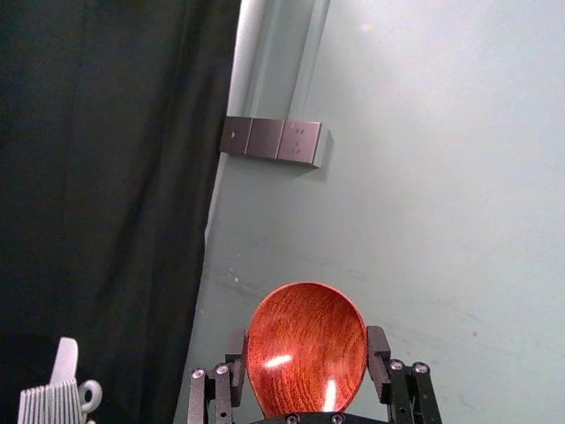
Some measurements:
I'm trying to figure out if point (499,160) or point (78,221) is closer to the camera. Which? Point (499,160)
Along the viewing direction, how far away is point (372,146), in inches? 26.7 in
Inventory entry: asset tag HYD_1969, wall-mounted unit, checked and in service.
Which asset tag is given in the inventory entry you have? The asset tag is HYD_1969.
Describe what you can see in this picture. A shiny, rounded reddish-brown object with a wood-like grain sits between black gripper fingers in front of a pale grey surface, with a black curtain on the left and a pale ribbed object in the lower left corner.
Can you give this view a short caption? Gripper with a glossy reddish-brown object
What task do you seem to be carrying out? Holding or moving a gripped object
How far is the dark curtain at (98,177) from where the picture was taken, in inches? 28.7 in
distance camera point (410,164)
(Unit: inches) 25.1 in
